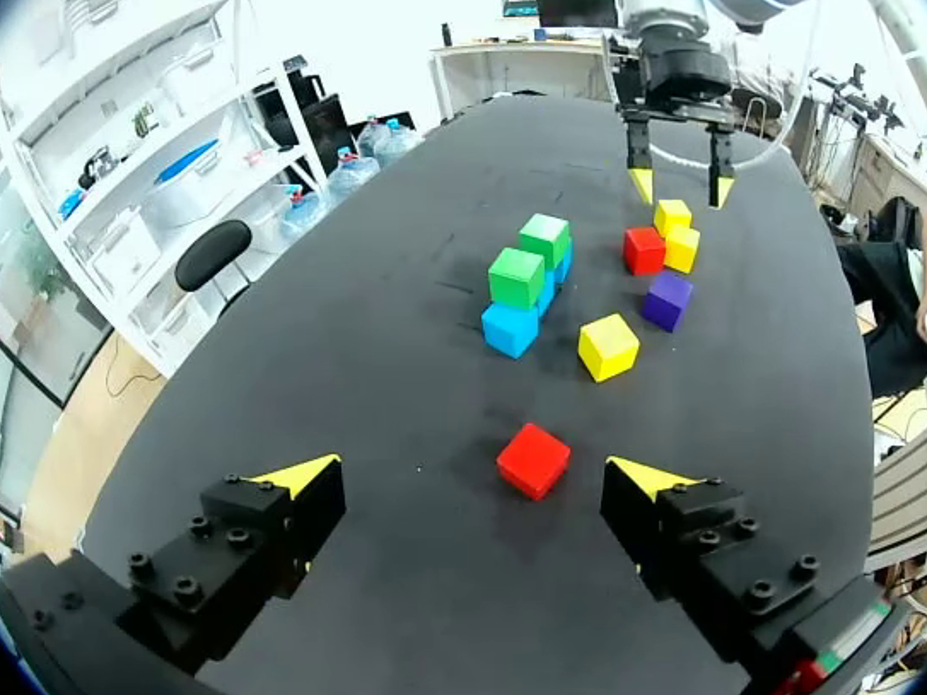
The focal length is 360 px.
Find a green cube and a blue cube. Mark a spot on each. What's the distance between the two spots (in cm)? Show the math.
Green cube: at (516, 275), depth ~ 23.5 cm
Blue cube: at (509, 327), depth ~ 24.5 cm
Difference in the image plane ~ 3.4 cm
Depth difference = 24.5 - 23.5 = 1.0 cm
Straight-line distance = sqrt(difference in the image plane**2 + depth difference**2) = sqrt(3.4**2 + 1.0**2) = 3.5 cm
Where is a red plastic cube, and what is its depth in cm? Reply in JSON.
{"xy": [531, 463], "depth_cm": 18.4}
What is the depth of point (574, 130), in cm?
54.0
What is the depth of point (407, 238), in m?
0.389
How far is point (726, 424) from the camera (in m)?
0.198
